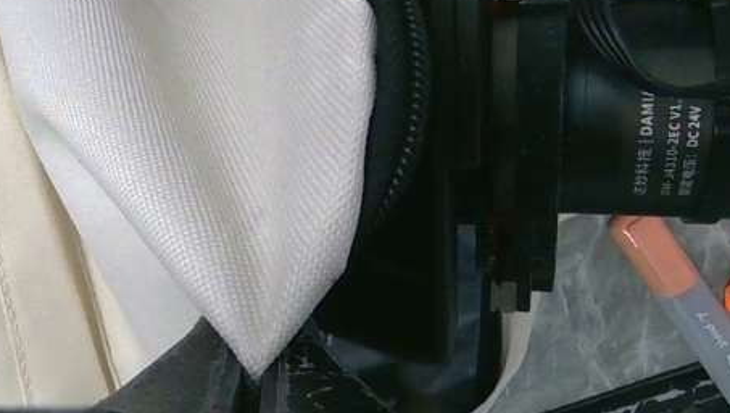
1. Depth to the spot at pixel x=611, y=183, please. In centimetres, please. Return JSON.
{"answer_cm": 17.4}
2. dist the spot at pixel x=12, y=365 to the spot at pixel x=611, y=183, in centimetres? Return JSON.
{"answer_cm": 15.3}
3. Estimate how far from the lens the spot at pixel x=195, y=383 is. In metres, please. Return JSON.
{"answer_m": 0.086}
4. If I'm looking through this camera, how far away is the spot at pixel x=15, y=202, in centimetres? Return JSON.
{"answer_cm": 15.9}
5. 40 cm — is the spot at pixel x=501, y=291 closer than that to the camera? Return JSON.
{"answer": true}
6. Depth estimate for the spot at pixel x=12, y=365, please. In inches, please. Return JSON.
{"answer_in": 6.4}
